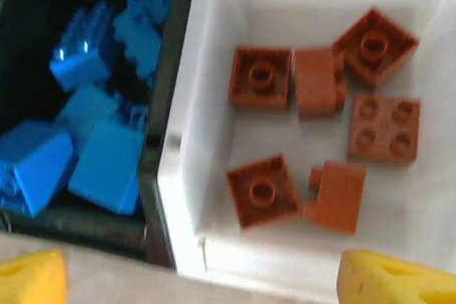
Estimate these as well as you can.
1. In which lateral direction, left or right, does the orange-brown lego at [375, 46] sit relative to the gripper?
I'm going with right.
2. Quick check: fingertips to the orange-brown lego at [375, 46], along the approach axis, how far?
Around 13.9 centimetres forward.
